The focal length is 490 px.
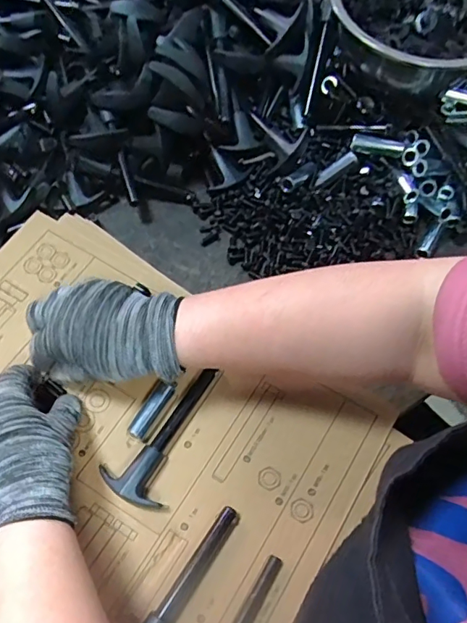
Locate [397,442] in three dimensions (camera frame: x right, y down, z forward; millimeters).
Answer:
(132, 107, 389)

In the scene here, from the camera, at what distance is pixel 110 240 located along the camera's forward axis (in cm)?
48.3

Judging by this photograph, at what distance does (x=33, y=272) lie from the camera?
0.453m

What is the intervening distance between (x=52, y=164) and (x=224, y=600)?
1.519 ft

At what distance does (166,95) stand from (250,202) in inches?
5.01

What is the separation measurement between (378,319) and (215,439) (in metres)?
0.162

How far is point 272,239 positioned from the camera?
50.0 cm

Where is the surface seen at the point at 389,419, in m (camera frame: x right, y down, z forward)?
(0.126, 0.089, 0.393)

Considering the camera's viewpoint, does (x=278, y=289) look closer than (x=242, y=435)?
Yes

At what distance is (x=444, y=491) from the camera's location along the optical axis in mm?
246

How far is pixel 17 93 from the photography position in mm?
523

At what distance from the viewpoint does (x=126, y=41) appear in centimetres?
52.7

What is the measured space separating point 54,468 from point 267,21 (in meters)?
0.487

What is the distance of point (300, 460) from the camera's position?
37.5cm

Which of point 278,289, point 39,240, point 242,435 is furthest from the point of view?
point 39,240

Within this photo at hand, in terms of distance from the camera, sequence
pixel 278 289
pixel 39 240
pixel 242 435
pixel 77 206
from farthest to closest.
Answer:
pixel 77 206 → pixel 39 240 → pixel 242 435 → pixel 278 289

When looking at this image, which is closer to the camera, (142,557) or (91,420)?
(142,557)

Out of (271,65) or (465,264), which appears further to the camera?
(271,65)

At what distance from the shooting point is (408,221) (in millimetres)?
530

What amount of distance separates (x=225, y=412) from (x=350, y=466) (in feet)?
0.352

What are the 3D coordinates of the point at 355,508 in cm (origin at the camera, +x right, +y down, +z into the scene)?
(9.3, 15.1, 35.8)

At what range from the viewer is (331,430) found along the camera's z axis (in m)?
0.389

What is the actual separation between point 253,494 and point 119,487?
10.2cm
